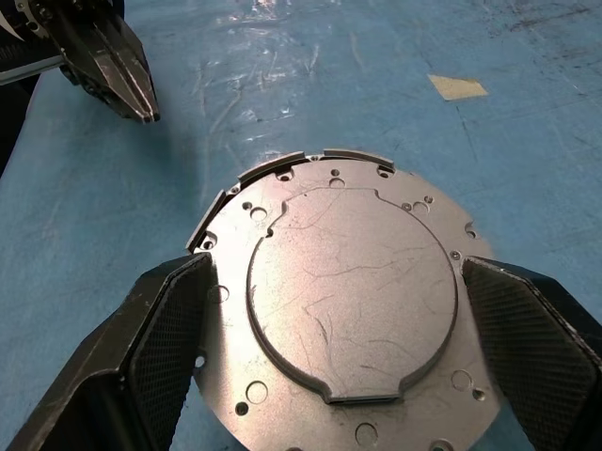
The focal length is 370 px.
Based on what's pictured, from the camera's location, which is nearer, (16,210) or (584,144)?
(584,144)

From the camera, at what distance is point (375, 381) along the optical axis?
79mm

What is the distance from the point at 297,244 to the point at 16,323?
0.143 m

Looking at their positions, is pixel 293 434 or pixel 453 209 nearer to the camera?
pixel 293 434

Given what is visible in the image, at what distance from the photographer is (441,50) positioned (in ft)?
0.787

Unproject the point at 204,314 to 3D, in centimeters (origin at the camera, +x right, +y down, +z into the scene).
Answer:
(-2.3, 2.2, 9.3)

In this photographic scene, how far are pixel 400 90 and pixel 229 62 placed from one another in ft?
0.402

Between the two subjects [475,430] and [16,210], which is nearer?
[475,430]

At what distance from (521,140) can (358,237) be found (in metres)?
0.137

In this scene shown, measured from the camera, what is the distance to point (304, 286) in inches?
3.60

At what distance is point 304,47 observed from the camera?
0.261m

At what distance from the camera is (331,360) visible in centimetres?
8.2

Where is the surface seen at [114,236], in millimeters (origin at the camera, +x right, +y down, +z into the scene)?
(-90, 4, 182)

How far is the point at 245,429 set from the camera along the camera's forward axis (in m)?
0.079

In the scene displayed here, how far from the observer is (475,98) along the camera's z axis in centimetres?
20.8

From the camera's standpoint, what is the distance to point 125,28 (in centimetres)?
16.8

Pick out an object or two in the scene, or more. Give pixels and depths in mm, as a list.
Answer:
- round silver-grey metal lid (354, 302): 89 mm
